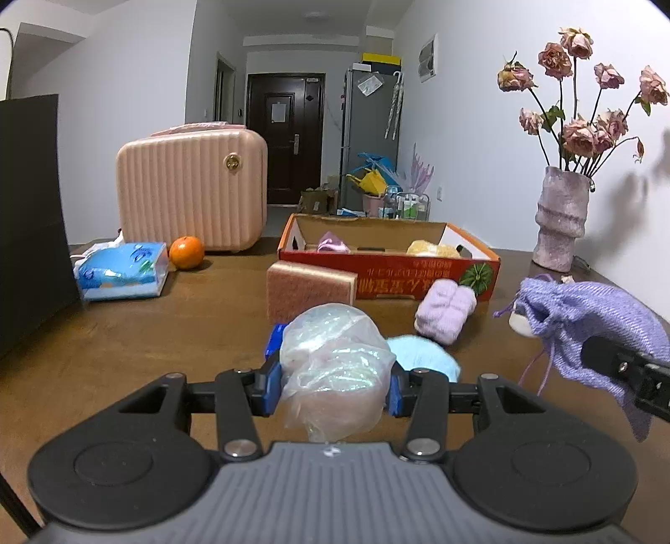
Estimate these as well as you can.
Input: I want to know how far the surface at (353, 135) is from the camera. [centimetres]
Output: 282.5 centimetres
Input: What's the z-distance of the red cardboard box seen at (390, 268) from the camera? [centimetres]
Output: 41.8 centimetres
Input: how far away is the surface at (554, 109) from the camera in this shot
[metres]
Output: 0.428 metres
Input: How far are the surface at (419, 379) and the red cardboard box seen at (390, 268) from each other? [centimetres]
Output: 32.2 centimetres
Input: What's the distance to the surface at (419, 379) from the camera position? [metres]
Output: 0.103 metres
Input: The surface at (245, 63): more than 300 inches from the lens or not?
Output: nope
